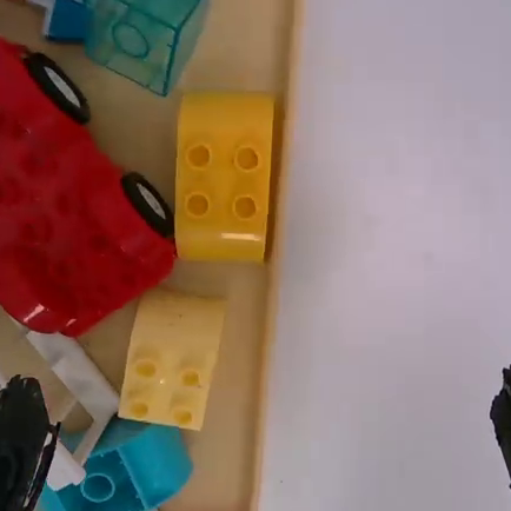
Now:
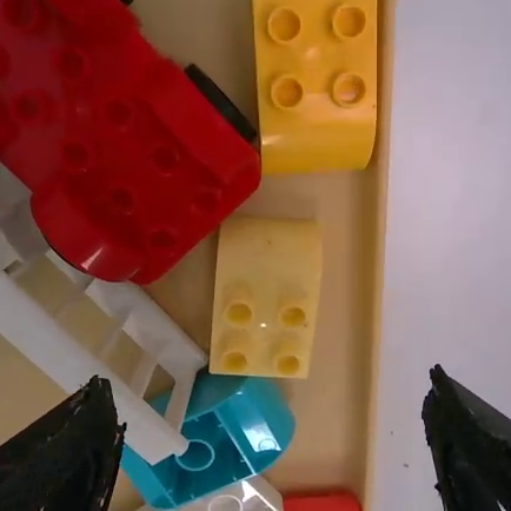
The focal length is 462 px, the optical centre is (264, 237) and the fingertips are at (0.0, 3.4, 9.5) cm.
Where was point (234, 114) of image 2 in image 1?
[154, 216]
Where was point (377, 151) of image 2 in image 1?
[270, 251]
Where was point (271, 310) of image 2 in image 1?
[173, 371]
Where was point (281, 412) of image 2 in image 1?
[180, 456]
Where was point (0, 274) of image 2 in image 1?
out of view
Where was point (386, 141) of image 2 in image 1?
[279, 244]
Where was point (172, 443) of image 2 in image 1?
[74, 473]
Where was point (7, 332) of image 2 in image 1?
out of view
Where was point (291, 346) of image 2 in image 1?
[186, 402]
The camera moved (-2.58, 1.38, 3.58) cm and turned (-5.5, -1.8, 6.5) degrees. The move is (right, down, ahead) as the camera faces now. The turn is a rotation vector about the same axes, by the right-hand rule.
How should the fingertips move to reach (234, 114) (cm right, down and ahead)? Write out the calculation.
In image 1: (154, 216)
Lens distortion: small
With the camera's turn undone = (154, 216) rotated by (5.5, 1.8, -6.5) degrees = (164, 183)
Shift in x = 164 - 234 = -70 px
Pixels from centre = 164 - 264 = -100 px
Depth = (focal length × move right - pixels from centre × move ahead) / shift = (462 × (-2.58) - (-100) × 3.58) / (-70) = (-1191.96 - (-358)) / (-70) = -833.96 / (-70) = 11.9 cm
Right of the camera = (x - centre x) × depth / focal length = (234 - 264) × 11.9 / 462 = -0.8 cm
Down from the camera = (y - centre y) × depth / focal length = (114 - 237) × 11.9 / 462 = -3.2 cm
From the fingertips = (right, down, depth) - fingertips = (-0.8, -3.2, 11.9) - (0.0, 3.4, 9.5) = (-0.8, -6.6, 2.4) cm
Between the fingers? no
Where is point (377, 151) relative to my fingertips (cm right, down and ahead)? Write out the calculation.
In image 1: (270, 251)
Lens distortion: small
With the camera's turn undone = (270, 251) rotated by (5.5, 1.8, -6.5) degrees = (284, 205)
Shift in x = 284 - 377 = -93 px
Pixels from centre = 284 - 264 = 20 px
Depth = (focal length × move right - pixels from centre × move ahead) / shift = (462 × (-2.58) - 20 × 3.58) / (-93) = (-1191.96 - 71.6) / (-93) = -1263.56 / (-93) = 13.6 cm
Right of the camera = (x - centre x) × depth / focal length = (377 - 264) × 13.6 / 462 = 3.3 cm
Down from the camera = (y - centre y) × depth / focal length = (151 - 237) × 13.6 / 462 = -2.5 cm
From the fingertips = (right, down, depth) - fingertips = (3.3, -2.5, 13.6) - (0.0, 3.4, 9.5) = (3.3, -5.9, 4.1) cm
Between the fingers? no
